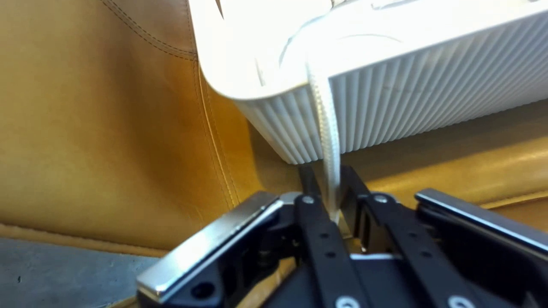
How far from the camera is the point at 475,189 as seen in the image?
0.253 metres

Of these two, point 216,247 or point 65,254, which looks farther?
point 65,254

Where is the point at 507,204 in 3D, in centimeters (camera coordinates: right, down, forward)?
(18.6, 4.0, 25.0)

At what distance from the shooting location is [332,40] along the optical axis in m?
0.322

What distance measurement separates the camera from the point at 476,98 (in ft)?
0.686

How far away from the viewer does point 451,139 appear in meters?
0.267

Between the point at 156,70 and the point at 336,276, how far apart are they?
254 mm

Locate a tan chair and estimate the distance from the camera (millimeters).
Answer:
(107,128), 179 millimeters

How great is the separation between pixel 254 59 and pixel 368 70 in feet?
0.691

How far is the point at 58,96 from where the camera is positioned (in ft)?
0.506

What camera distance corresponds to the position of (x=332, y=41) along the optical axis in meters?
0.322

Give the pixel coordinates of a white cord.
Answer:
(329, 128)

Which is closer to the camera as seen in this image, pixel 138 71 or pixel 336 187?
pixel 336 187

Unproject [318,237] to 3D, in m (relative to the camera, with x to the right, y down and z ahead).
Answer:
(0.014, 0.026, 0.096)

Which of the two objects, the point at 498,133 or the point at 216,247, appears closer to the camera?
the point at 216,247

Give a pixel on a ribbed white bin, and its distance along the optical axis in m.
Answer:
(394, 98), 0.176 m

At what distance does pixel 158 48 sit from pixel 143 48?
0.027 meters

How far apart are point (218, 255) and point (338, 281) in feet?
0.120

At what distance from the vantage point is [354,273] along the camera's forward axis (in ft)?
0.256

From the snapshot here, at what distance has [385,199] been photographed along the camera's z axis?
0.125 meters
